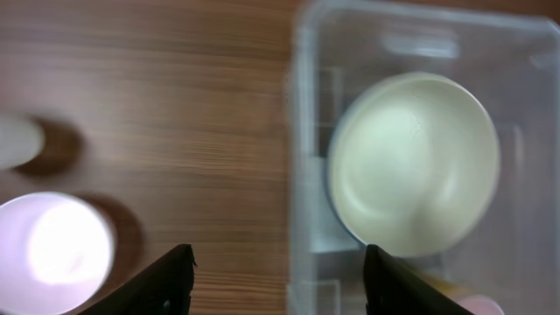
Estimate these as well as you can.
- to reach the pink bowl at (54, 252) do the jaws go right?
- nope
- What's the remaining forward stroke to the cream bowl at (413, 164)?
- 24.7cm forward.
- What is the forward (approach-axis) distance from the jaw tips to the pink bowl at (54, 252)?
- Looks like 16.0cm.
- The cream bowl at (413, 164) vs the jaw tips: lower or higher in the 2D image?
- The cream bowl at (413, 164) is higher in the 2D image.
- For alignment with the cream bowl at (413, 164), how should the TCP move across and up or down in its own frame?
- Move the gripper 16.7cm to the right and 9.2cm down.
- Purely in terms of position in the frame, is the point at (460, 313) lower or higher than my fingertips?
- In the frame, the point at (460, 313) appears lower than the fingertips.
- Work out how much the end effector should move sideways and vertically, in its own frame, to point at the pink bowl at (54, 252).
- The sideways and vertical offset from the gripper's axis to the pink bowl at (54, 252) is 24.8cm to the left and 15.7cm down.
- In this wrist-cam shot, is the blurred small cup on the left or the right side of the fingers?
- From what I can see, left.
